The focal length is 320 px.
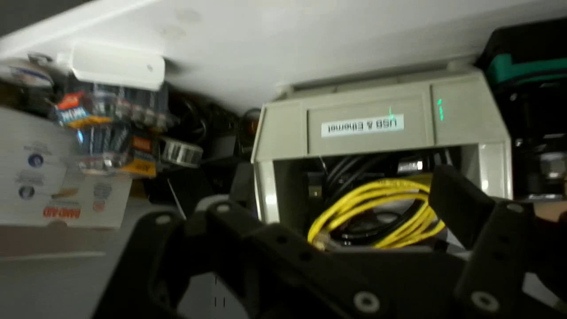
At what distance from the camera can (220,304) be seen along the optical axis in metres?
0.618

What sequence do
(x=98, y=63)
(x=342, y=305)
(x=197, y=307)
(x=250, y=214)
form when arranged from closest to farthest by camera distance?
(x=342, y=305) < (x=250, y=214) < (x=98, y=63) < (x=197, y=307)

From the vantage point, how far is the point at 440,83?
28.6 cm

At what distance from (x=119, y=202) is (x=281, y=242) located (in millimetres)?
368

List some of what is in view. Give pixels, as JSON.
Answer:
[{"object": "cable", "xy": [343, 208]}, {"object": "bin", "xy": [367, 104]}]

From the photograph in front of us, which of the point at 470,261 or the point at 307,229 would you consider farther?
the point at 307,229

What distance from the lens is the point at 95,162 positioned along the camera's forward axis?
1.073 feet

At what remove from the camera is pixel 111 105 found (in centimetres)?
30.6

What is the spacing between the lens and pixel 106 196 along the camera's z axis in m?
0.381

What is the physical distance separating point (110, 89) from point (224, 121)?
0.153 m

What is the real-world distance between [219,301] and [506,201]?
595 millimetres

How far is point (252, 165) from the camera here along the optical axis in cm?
15.7

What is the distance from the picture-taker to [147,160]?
35.0cm

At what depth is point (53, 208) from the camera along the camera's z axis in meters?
0.333

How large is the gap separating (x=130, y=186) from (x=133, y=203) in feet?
0.182

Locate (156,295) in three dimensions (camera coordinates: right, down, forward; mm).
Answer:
(-31, 32, 77)

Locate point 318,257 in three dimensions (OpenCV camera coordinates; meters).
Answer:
(0.009, 0.025, 0.084)

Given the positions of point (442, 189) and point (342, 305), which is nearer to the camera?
point (342, 305)
